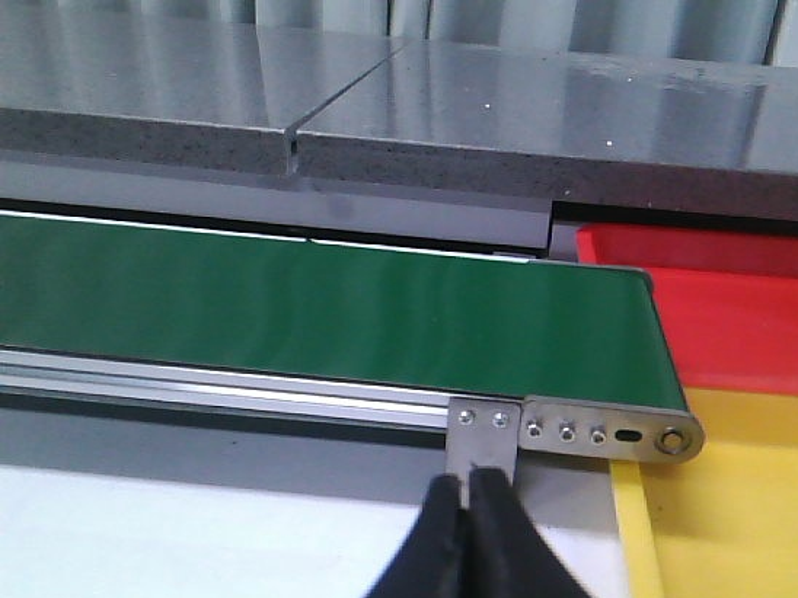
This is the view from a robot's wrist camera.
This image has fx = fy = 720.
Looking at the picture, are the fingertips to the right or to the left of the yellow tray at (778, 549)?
Left.
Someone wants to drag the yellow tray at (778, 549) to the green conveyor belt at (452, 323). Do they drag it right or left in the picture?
Left.
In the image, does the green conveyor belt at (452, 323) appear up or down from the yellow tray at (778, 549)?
Up.
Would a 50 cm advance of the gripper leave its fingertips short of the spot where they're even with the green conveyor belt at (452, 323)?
No.
